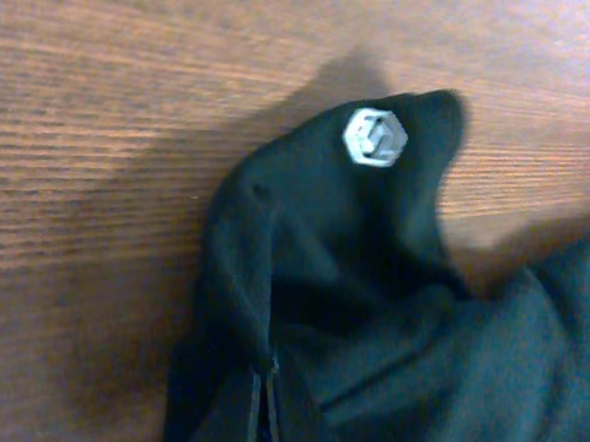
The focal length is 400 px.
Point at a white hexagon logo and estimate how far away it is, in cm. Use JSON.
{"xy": [374, 134], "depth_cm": 13.9}
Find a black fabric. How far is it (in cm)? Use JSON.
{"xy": [344, 330], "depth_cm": 13.5}
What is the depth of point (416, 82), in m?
0.159
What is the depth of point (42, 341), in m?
0.095
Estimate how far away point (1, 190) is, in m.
0.091
